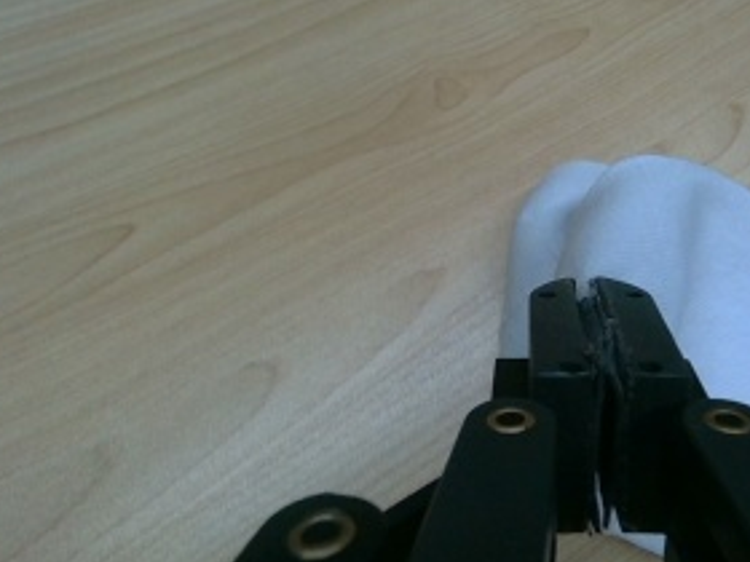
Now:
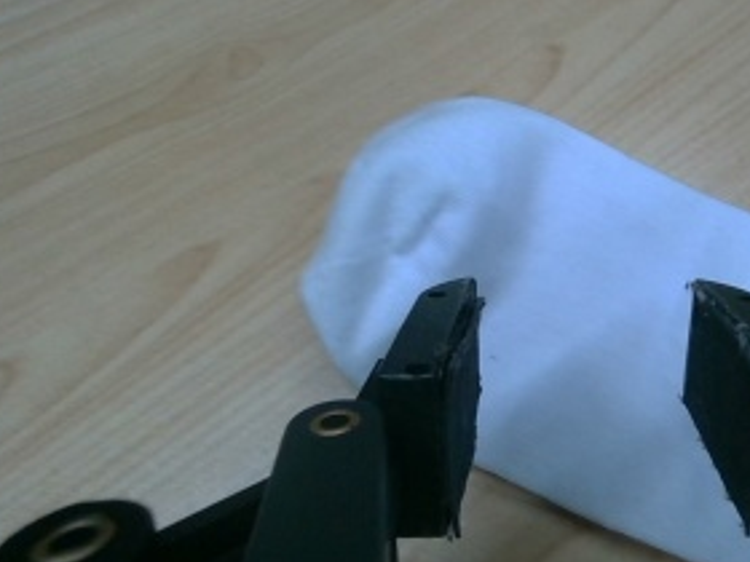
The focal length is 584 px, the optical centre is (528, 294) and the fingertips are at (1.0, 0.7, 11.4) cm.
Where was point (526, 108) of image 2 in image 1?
[708, 167]
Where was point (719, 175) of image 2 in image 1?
out of view
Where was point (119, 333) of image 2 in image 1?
[363, 346]
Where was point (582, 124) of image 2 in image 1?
out of view
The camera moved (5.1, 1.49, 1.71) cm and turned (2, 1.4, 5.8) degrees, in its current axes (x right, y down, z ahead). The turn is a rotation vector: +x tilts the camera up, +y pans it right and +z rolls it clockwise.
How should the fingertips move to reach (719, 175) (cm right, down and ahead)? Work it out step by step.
Match in image 1: out of view, so can't triangulate
Depth ≈ 15.9 cm
Right of the camera = (x - centre x) × depth / focal length = (719 - 528) × 15.9 / 584 = 5.2 cm
Down from the camera = (y - centre y) × depth / focal length = (175 - 294) × 15.9 / 584 = -3.2 cm
From the fingertips = (right, down, depth) - fingertips = (5.2, -3.2, 15.9) - (1.0, 0.7, 11.4) = (4.2, -3.9, 4.5) cm
Between the fingers? no
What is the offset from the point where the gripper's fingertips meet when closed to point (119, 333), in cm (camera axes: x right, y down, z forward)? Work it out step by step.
Match in image 1: (363, 346)
Lens distortion: small
With the camera's turn undone = (363, 346) rotated by (-2, -1.4, -5.8) degrees = (354, 384)
Disparity in x = 354 - 119 = 235 px
Pixels from centre = 354 - 528 = -174 px
Depth = (focal length × move right - pixels from centre × move ahead) / disparity = (584 × 5.1 - (-174) × 1.71) / 235 = (2978.4 - (-297.54)) / 235 = 3275.94 / 235 = 13.9 cm
Right of the camera = (x - centre x) × depth / focal length = (119 - 528) × 13.9 / 584 = -9.7 cm
Down from the camera = (y - centre y) × depth / focal length = (333 - 294) × 13.9 / 584 = 0.9 cm
From the fingertips = (right, down, depth) - fingertips = (-9.7, 0.9, 13.9) - (1.0, 0.7, 11.4) = (-10.7, 0.2, 2.5) cm
Between the fingers? no
